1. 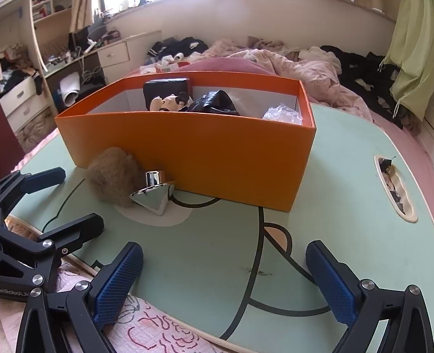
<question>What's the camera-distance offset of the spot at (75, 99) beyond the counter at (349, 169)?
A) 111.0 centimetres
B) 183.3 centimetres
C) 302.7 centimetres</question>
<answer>A</answer>
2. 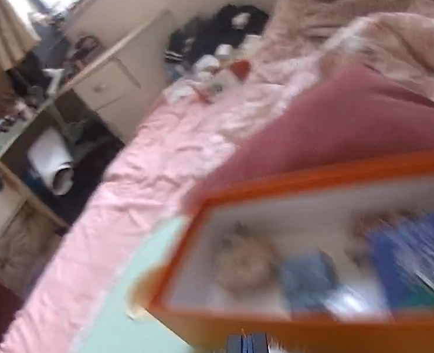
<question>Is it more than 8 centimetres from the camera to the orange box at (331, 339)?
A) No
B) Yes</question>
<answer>B</answer>
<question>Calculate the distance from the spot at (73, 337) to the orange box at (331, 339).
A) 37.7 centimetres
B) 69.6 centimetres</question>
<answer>B</answer>
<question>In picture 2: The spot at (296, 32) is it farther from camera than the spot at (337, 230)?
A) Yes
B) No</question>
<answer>A</answer>
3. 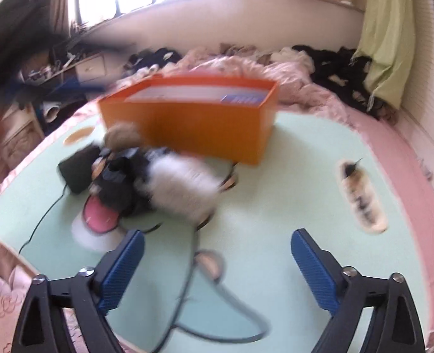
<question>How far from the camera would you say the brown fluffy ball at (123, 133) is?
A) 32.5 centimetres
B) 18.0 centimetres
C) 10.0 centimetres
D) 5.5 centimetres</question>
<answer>B</answer>
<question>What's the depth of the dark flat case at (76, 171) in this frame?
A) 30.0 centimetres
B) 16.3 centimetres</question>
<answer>B</answer>
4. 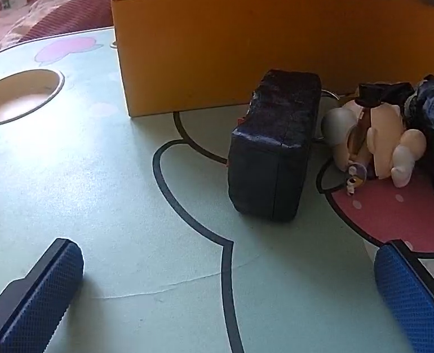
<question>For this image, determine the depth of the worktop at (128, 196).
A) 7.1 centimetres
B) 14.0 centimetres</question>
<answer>B</answer>
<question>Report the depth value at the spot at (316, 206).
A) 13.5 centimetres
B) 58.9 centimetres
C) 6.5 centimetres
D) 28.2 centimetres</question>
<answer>A</answer>
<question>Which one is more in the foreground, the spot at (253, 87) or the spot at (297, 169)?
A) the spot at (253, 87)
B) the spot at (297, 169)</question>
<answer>B</answer>
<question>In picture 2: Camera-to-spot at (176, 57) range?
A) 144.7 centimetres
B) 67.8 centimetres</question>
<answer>A</answer>
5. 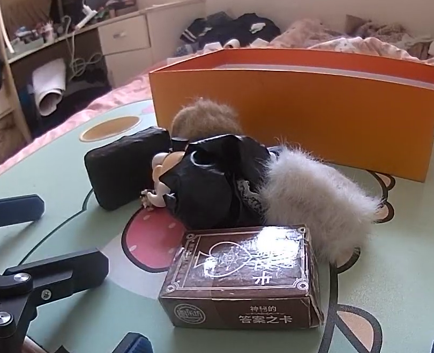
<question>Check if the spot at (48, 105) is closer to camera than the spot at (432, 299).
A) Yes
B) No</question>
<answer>B</answer>
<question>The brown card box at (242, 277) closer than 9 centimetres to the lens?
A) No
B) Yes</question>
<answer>A</answer>
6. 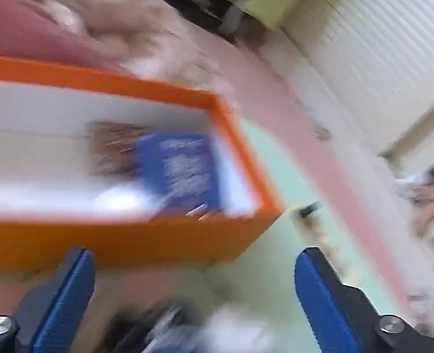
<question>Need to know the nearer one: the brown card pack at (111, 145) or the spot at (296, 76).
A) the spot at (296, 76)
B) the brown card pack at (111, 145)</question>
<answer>B</answer>
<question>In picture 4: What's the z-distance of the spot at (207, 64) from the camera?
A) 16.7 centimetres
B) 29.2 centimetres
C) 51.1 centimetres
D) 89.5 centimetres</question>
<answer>A</answer>
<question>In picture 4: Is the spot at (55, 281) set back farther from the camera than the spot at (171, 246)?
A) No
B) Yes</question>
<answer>A</answer>
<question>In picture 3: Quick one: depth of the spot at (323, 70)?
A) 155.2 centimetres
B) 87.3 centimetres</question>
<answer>B</answer>
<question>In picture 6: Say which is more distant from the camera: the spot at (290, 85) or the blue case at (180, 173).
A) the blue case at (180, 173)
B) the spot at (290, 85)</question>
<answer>B</answer>
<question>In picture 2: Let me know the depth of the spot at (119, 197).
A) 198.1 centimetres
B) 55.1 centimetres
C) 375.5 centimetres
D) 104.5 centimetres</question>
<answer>D</answer>
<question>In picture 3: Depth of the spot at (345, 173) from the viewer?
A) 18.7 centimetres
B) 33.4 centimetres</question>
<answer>A</answer>
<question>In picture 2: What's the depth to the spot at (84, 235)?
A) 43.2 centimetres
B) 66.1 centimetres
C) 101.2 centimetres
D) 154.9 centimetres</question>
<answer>C</answer>
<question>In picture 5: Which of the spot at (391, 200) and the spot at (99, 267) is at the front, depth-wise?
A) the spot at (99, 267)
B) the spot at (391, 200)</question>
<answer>A</answer>
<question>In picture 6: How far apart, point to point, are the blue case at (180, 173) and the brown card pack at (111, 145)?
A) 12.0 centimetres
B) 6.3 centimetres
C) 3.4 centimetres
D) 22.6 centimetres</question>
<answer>B</answer>
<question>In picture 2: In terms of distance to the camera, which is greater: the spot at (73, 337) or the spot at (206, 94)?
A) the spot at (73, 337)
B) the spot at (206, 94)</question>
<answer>B</answer>
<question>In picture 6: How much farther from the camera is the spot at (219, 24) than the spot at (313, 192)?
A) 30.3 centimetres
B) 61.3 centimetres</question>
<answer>B</answer>
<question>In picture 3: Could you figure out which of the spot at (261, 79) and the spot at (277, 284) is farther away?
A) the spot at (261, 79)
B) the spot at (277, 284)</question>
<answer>A</answer>
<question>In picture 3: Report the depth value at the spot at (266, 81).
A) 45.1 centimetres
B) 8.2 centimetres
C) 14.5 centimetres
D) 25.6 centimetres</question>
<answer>D</answer>
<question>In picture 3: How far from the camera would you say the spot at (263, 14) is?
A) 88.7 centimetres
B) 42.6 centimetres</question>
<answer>A</answer>
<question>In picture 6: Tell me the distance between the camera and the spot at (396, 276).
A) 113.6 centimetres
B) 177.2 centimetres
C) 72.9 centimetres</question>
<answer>C</answer>
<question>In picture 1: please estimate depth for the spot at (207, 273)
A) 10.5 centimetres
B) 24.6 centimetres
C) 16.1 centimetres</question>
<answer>A</answer>
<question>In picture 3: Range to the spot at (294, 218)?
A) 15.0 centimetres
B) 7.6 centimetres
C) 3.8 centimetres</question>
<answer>A</answer>
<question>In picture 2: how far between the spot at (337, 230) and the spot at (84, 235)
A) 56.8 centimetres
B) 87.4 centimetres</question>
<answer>B</answer>
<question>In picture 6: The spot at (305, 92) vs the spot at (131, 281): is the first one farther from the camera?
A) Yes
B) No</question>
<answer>A</answer>
